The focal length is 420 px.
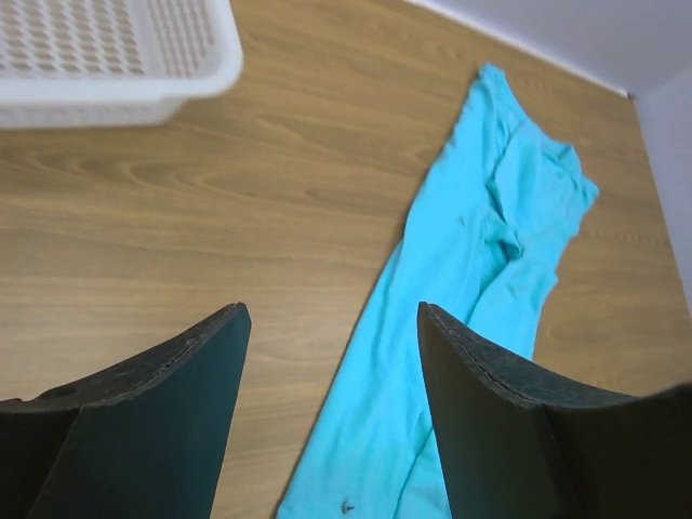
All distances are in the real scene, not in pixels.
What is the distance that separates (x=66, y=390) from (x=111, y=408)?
0.02m

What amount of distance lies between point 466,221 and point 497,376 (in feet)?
1.43

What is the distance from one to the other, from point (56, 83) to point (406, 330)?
0.33 m

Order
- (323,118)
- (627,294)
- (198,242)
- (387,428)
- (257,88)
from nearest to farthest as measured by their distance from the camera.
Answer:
(198,242) → (387,428) → (257,88) → (323,118) → (627,294)

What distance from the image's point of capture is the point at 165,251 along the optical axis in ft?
1.10

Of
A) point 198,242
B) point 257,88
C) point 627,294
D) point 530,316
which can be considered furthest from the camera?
point 627,294

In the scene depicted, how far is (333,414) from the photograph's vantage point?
36.1 cm

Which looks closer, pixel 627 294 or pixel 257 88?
pixel 257 88

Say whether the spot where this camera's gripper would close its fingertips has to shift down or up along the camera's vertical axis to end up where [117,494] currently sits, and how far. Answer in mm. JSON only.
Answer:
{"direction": "down", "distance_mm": 22}

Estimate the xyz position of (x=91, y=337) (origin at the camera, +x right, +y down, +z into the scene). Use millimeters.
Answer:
(-182, 51, 296)

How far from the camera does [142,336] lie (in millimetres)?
311

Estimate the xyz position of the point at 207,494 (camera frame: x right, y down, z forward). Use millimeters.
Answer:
(-37, 59, 108)

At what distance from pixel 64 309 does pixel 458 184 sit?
0.41 metres

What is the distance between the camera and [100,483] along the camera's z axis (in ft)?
0.21

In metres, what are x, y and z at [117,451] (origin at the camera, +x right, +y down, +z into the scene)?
(-0.037, 0.029, 0.066)

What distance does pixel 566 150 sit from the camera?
2.049 feet

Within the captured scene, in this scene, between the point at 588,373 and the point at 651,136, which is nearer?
the point at 588,373

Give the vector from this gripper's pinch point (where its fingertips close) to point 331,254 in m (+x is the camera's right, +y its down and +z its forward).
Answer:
(-0.011, -0.027, 0.257)

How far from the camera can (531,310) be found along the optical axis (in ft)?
1.67

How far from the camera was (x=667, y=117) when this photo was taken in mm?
787

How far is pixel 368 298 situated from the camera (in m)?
0.41

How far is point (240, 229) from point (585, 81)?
2.280ft

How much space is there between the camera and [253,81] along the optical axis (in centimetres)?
41.4

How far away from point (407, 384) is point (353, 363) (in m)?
0.06

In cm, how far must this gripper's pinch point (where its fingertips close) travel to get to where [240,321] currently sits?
3.2

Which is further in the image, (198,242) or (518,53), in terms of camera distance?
(518,53)

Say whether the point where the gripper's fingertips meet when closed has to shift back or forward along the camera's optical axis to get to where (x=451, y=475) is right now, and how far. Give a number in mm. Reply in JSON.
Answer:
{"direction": "back", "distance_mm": 44}
